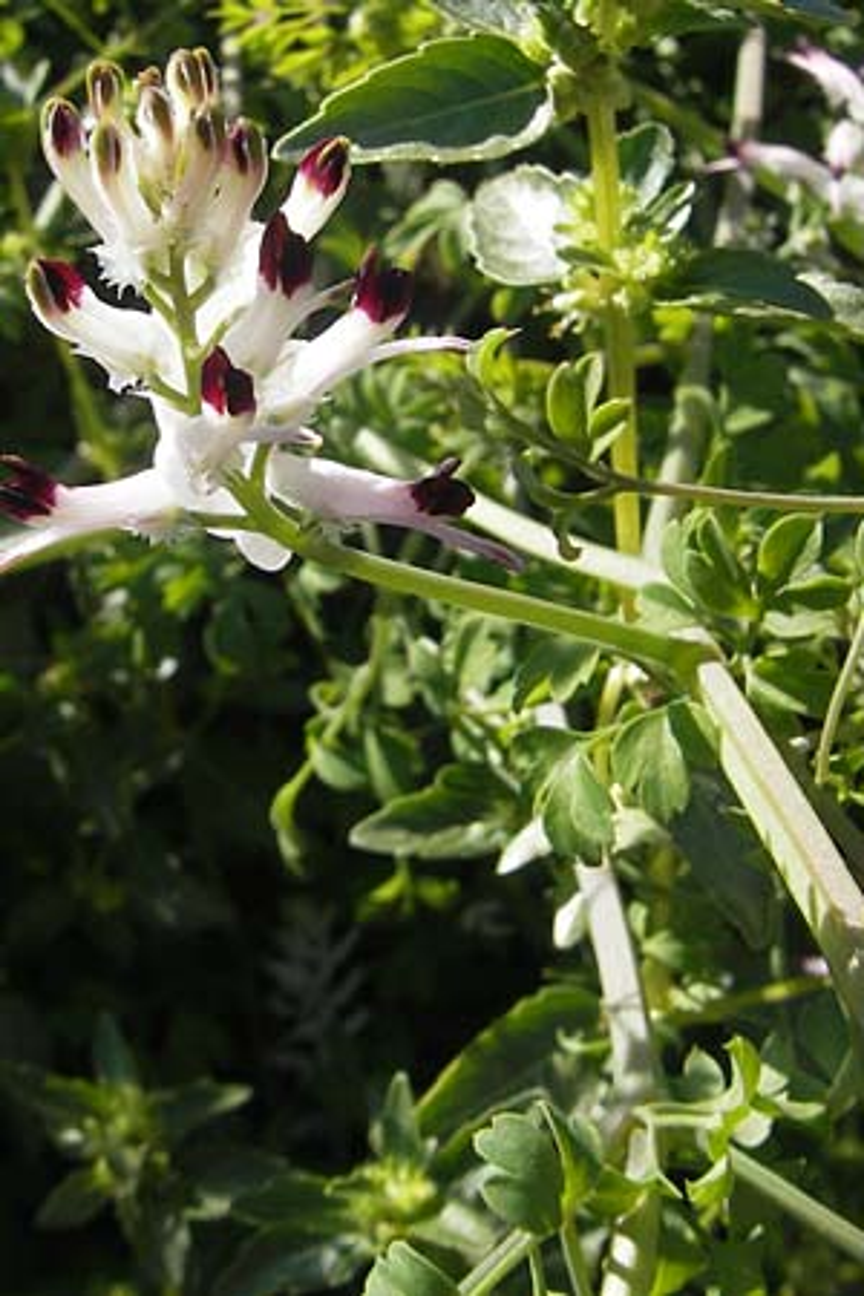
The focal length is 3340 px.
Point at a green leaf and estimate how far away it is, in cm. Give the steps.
Location: (436, 105)
Endpoints: (280, 139), (545, 87)
Apparent span = √((545 - 280)² + (139 - 87)²) = 270 px
Actual span ≈ 1.7 cm
Depth = focal length × actual span / apparent span = 3340 × 1.7 / 270 = 21.0 cm
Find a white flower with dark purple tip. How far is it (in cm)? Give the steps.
Location: (384, 499)
Endpoints: (269, 473), (516, 557)
Apparent span = √((516 - 269)² + (557 - 473)²) = 261 px
Actual span ≈ 1.4 cm
Depth = focal length × actual span / apparent span = 3340 × 1.4 / 261 = 17.9 cm
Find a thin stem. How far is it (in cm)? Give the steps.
Location: (473, 594)
Endpoints: (237, 496), (709, 658)
Apparent span = √((709 - 237)² + (658 - 496)²) = 499 px
Actual span ≈ 2.7 cm
Depth = focal length × actual span / apparent span = 3340 × 2.7 / 499 = 18.1 cm
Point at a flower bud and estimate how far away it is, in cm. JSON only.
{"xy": [318, 185], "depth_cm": 17.9}
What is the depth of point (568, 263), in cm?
20.8
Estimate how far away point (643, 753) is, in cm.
19.2
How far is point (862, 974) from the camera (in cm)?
17.8
